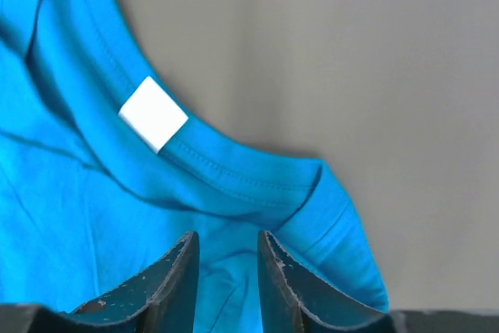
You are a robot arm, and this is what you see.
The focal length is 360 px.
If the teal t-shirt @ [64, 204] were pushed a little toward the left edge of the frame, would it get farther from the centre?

Yes.

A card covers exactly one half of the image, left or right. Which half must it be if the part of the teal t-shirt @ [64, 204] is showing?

Right.

